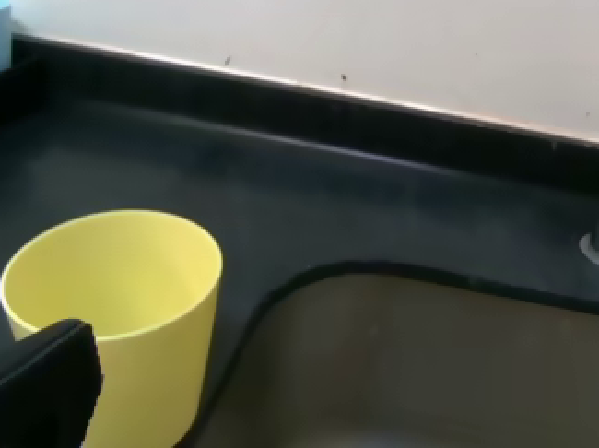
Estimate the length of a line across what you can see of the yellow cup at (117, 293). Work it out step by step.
Actual size: about 9.8 cm
Endpoints: (76, 218), (191, 426)
Apparent size = sqrt((191 - 76)^2 + (426 - 218)^2) = 238 px
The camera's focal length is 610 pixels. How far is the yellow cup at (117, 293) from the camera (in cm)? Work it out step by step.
Depth = focal length * actual size / apparent size = 610 * 9.8 / 238 = 25.1 cm
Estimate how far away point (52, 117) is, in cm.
49.1
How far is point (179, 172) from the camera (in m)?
0.441
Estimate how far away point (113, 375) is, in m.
0.207
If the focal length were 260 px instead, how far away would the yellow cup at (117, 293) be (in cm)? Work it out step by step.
Depth = focal length * actual size / apparent size = 260 * 9.8 / 238 = 10.7 cm
